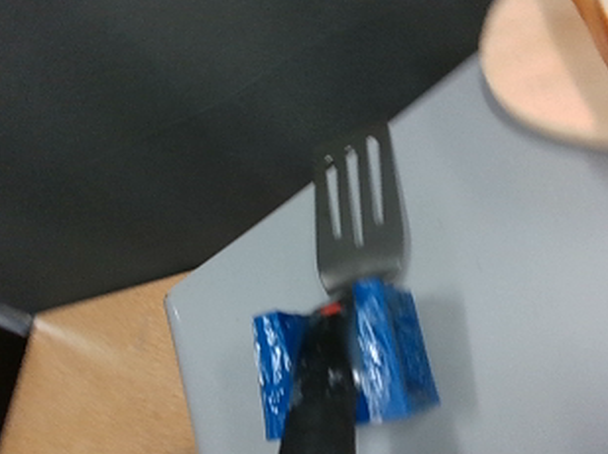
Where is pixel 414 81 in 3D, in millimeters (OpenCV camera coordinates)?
(84, -111, 457)

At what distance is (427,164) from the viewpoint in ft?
0.86

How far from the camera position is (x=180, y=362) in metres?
0.29

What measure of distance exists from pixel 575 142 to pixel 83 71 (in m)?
0.35

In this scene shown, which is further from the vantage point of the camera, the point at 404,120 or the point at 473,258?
the point at 404,120

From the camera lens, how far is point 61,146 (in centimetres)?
51.2

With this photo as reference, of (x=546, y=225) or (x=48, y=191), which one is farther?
(x=48, y=191)

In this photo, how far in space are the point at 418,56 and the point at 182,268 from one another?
36.2 centimetres

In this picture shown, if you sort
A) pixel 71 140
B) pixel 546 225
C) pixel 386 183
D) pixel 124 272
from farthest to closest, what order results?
pixel 124 272, pixel 71 140, pixel 386 183, pixel 546 225

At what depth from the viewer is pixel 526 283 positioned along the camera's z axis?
21.7 cm

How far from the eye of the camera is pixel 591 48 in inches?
8.99

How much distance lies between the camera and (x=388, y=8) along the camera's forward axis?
408 millimetres

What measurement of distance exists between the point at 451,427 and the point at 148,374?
0.48 metres

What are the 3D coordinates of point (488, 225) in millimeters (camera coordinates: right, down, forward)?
(72, -1, 234)

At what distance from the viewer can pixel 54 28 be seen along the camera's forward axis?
1.371 ft

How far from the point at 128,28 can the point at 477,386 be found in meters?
0.34

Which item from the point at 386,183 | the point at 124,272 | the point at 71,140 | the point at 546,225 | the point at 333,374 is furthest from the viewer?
the point at 124,272

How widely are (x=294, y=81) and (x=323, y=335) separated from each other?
297 mm

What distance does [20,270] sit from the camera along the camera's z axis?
2.211 feet

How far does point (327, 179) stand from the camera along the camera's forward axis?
289mm

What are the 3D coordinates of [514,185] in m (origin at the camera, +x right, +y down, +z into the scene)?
(0.083, -0.016, 0.236)

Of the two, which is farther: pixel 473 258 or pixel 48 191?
pixel 48 191

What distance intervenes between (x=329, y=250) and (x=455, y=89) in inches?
3.69
